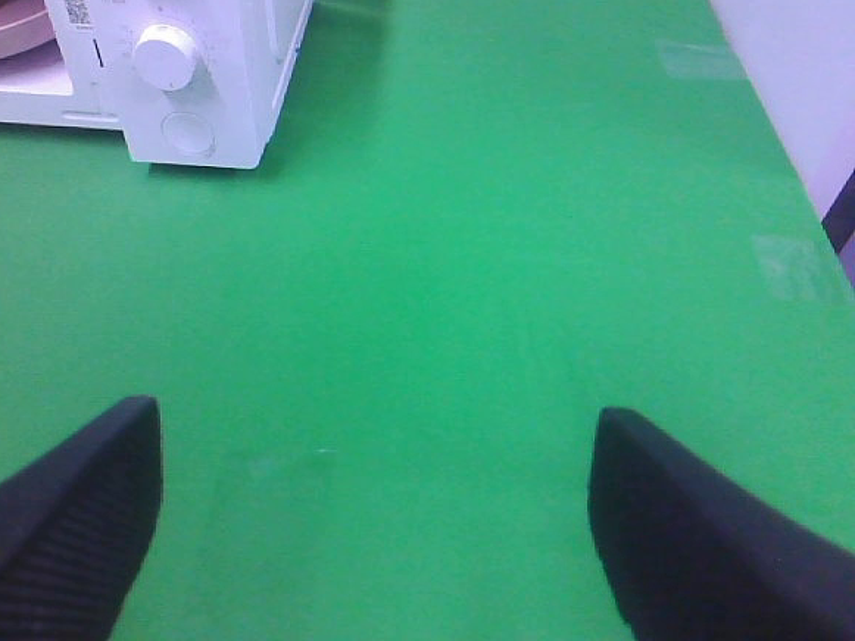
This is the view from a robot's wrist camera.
The Euclidean distance from the gripper fingertips to the round button at [189, 133] is 411 millimetres.
The lateral correction needed for the small white round plastic dial at [167, 56] is to the left.
Only counting the approach direction, the small white round plastic dial at [167, 56] is forward of the fingertip plane by 354 millimetres.
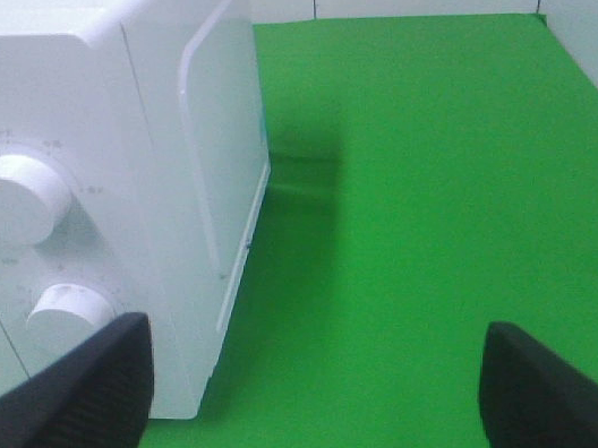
The Euclidean distance from the gripper fingertips to the small white round plastic dial at [69, 312] is 186 millimetres.
The lateral correction needed for the round button at [17, 199] is to the left.
Only counting the approach direction, the round button at [17, 199] is forward of the fingertip plane by 117 millimetres.
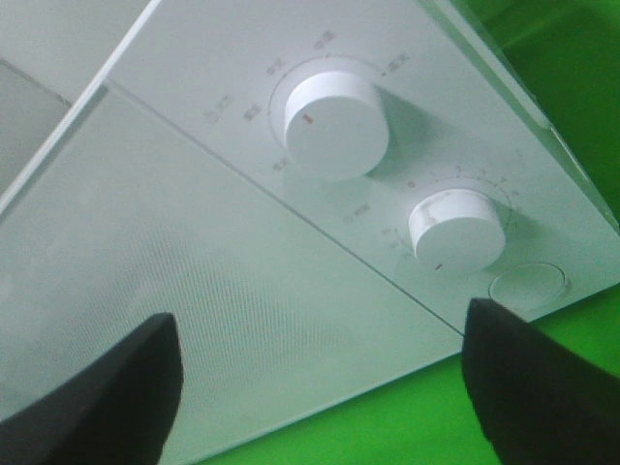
The Euclidean distance from the gripper fingertips to the round button at [528, 286] is 157 millimetres.
The lateral correction needed for the small white round plastic dial at [336, 133] is to the right.
Only counting the approach direction, the small white round plastic dial at [336, 133] is forward of the fingertip plane by 66 millimetres.
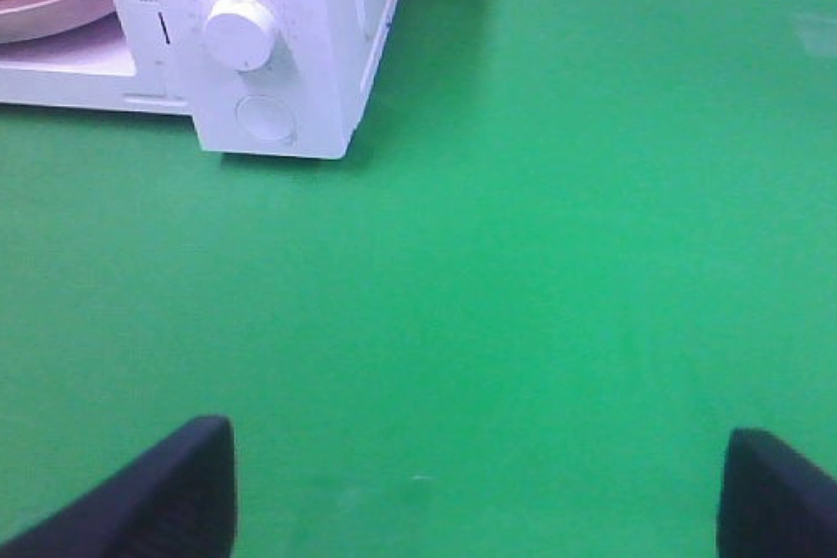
The Euclidean distance from the gripper fingertips to the round button at [263, 115] is 411 millimetres.
The lateral correction needed for the small white round plastic dial at [241, 32] is to the left.
Only counting the approach direction, the small white round plastic dial at [241, 32] is forward of the fingertip plane by 353 millimetres.
